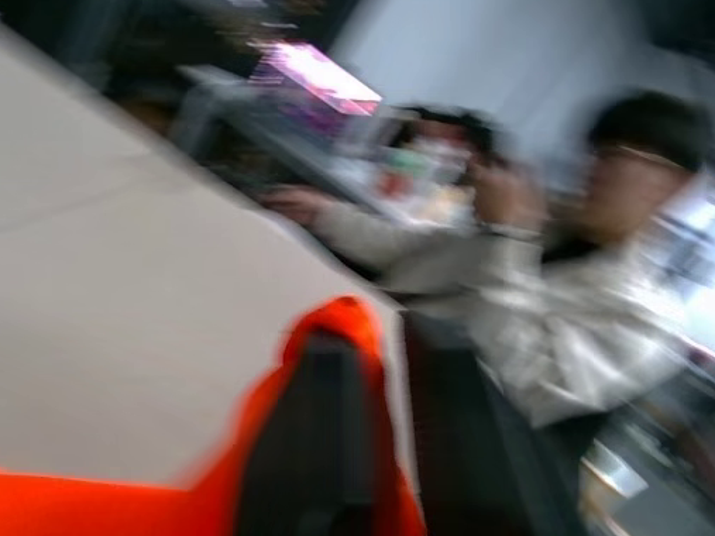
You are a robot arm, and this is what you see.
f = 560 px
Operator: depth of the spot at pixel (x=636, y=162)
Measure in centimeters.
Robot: Relative to the camera, the spot at pixel (x=636, y=162) sits at a depth of 90.4 cm.
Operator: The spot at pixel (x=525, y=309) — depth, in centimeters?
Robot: The z-distance from the camera to the spot at pixel (x=525, y=309) is 82.9 cm.
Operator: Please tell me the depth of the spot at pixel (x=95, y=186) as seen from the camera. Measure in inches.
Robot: From the lens, the spot at pixel (x=95, y=186) is about 15.9 in away.
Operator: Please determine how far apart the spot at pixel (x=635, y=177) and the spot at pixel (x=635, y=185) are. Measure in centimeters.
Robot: Going straight from the spot at pixel (x=635, y=177) to the spot at pixel (x=635, y=185) covers 1.3 cm.
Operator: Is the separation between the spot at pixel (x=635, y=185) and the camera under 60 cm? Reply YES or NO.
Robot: NO
